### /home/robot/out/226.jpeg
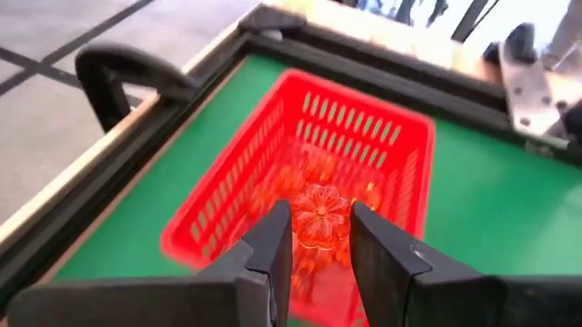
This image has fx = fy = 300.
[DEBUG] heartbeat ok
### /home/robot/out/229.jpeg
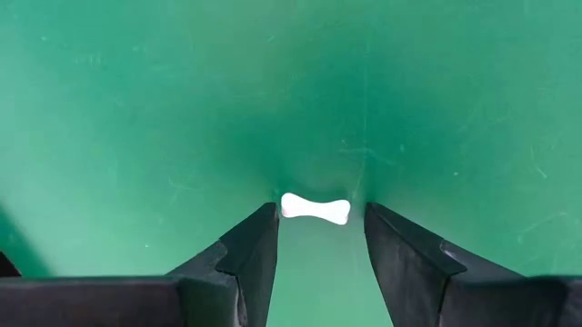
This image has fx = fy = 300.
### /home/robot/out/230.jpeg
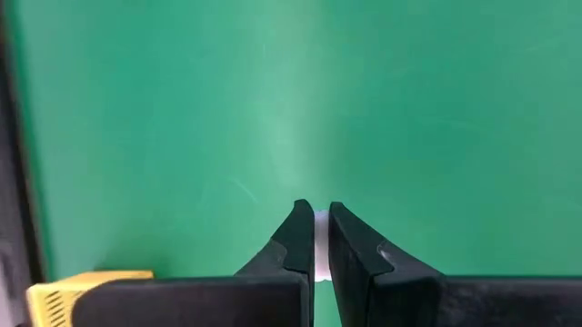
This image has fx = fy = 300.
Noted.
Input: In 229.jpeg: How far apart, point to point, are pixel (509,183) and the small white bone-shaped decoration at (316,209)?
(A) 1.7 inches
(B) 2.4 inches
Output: B
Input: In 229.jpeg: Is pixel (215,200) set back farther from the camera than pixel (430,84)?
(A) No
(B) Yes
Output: B
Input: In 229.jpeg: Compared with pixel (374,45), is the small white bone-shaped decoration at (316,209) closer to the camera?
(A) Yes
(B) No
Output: B
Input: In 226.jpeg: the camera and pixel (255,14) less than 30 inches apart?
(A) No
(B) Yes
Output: B
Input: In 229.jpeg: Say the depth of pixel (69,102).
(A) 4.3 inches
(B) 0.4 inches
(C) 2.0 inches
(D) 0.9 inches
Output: A
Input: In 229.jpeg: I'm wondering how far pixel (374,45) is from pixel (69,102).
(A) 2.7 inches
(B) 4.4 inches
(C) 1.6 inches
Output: B
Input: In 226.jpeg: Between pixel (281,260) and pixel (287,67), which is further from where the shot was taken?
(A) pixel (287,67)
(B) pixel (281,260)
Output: A
